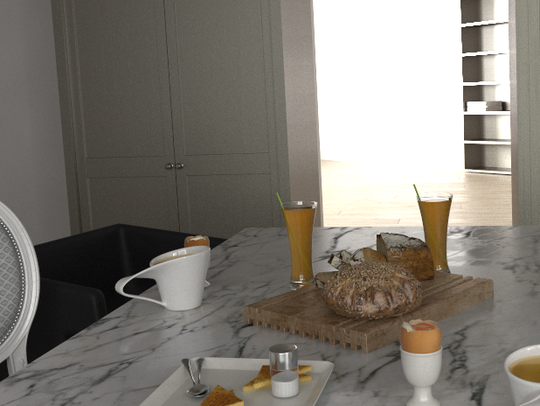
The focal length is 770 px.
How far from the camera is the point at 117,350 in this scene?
1.20m

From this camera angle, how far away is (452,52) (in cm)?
827

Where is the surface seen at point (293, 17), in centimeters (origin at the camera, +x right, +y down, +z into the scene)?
(10, -82, 339)

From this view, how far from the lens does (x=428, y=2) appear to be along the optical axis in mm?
8436

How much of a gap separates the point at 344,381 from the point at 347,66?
8865mm

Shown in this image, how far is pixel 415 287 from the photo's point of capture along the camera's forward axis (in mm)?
1172

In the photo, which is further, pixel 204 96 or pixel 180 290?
pixel 204 96

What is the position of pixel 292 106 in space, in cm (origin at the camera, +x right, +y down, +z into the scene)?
(10, -42, 336)

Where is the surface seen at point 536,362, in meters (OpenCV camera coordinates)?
(0.29, 0.18, 0.85)

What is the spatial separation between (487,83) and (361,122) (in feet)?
7.27

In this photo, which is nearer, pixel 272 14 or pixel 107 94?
pixel 272 14

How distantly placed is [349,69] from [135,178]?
255 inches

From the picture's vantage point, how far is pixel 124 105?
11.4 ft

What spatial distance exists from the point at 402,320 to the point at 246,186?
7.38 ft

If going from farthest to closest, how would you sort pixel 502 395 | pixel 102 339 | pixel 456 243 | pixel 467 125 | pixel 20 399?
pixel 467 125 > pixel 456 243 > pixel 102 339 > pixel 20 399 > pixel 502 395

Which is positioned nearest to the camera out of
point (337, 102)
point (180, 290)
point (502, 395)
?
point (502, 395)

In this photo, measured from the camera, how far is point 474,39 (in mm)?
7912

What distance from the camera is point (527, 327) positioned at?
46.5 inches

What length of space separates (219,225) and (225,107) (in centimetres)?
52

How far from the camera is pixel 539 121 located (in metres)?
3.01

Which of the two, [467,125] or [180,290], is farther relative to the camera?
[467,125]

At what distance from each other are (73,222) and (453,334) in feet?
8.88

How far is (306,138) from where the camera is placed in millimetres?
3605
